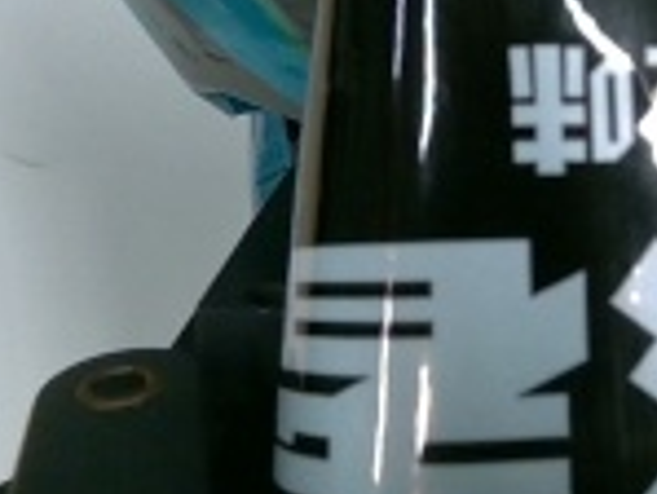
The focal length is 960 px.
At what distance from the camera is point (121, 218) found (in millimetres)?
209

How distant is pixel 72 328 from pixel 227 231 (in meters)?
0.035

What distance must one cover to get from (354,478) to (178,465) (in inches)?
0.59

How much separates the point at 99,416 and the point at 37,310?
5.38 inches

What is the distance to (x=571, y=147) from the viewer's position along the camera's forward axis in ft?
0.183

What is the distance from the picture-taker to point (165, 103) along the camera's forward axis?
21.1 cm

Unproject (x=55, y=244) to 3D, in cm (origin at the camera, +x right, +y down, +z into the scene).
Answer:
(-5.3, -0.1, 20.8)

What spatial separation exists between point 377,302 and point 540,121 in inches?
0.58

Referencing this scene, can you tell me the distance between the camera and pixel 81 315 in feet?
0.680

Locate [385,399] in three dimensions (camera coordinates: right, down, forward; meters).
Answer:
(0.004, 0.009, 0.059)

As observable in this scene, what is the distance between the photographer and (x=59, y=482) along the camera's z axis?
2.71 inches

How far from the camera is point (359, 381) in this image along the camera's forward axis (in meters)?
0.060

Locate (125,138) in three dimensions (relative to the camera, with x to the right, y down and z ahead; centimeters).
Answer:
(-4.0, -2.3, 21.0)

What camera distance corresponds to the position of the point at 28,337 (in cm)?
20.6

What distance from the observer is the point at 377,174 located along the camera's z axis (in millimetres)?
58

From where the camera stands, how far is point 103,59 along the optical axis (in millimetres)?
210
